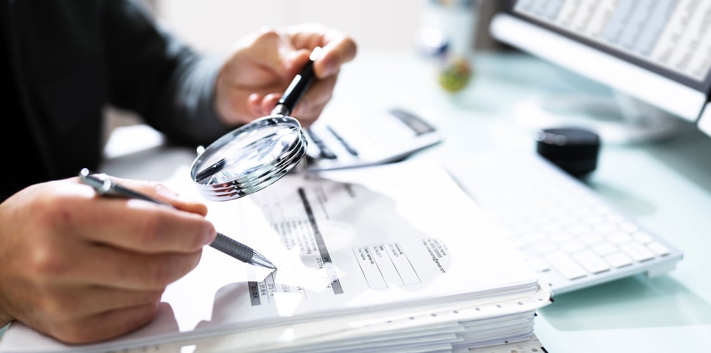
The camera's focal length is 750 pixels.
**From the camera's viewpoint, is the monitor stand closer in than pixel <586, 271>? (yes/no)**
No

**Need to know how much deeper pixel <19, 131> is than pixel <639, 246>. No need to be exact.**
About 26 centimeters

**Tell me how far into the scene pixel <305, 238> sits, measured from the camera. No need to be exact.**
About 64 centimeters

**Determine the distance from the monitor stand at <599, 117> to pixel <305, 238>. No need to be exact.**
About 57 centimeters

